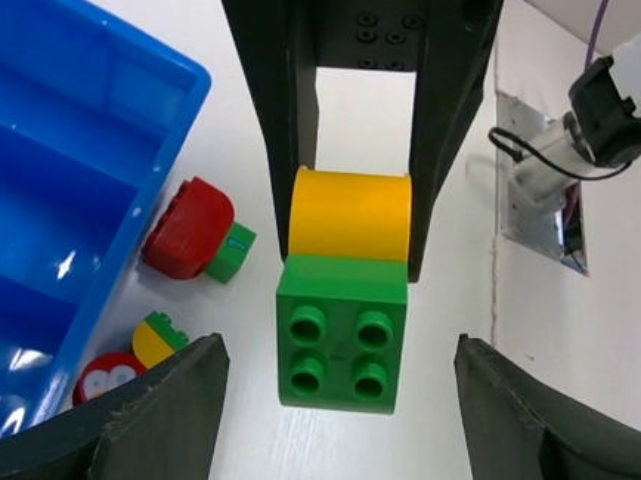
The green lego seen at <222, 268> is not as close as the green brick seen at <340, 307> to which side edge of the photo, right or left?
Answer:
right
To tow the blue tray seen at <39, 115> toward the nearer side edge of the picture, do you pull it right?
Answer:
no
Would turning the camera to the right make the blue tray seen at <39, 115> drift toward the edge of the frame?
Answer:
yes
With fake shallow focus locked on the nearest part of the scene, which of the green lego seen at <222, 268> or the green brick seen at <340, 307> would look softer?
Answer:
the green lego
